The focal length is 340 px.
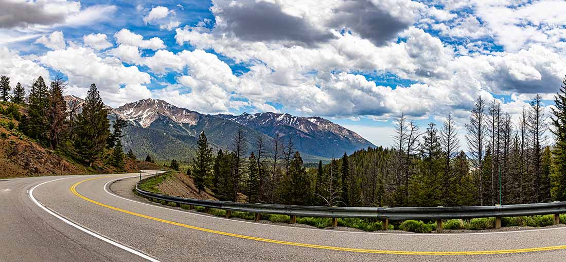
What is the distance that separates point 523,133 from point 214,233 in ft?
154

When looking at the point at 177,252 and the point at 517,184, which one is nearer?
the point at 177,252

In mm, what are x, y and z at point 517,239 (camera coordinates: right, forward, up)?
(6297, 9016, -2904)

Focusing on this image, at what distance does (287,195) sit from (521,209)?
4631cm

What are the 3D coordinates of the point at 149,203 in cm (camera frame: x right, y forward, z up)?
(-752, 1894, -407)

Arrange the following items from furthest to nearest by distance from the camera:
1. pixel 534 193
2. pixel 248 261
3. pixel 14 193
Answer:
pixel 534 193 → pixel 14 193 → pixel 248 261

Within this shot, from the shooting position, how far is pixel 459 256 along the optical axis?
7348 millimetres

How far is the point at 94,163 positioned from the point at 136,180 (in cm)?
2684

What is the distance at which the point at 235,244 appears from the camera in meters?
8.46

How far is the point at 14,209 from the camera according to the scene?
13.3 metres

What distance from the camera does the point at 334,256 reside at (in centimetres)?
738

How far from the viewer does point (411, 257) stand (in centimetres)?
727

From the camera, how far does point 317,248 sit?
26.8ft

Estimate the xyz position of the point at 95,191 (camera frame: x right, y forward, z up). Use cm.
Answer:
(-1291, 2322, -417)

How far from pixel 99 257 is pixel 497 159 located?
41.0 meters

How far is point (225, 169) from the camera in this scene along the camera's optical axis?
6438 centimetres

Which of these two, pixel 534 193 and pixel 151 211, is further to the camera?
pixel 534 193

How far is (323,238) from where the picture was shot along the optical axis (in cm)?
953

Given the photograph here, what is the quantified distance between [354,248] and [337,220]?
13.9 feet

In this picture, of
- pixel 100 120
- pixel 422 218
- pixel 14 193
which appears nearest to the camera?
pixel 422 218

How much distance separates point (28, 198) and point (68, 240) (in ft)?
37.5

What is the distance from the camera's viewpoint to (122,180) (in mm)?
38750
